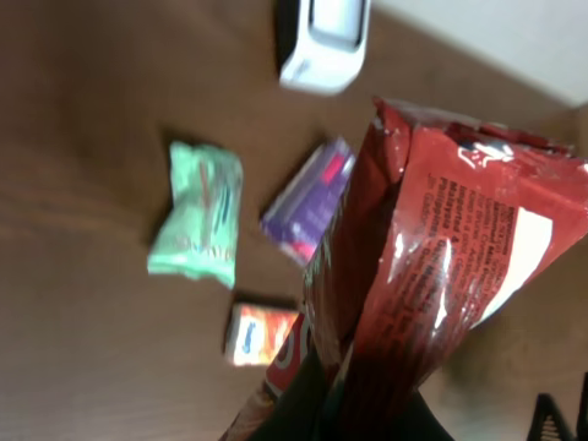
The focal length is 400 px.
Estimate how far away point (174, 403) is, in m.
0.344
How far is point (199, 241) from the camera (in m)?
0.341
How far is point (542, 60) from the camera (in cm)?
76.3
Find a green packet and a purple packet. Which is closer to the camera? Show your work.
Green packet: at (192, 251), depth ~ 33.9 cm
Purple packet: at (297, 218), depth ~ 38.3 cm
Depths: 33.9 < 38.3
Closer to the camera: green packet
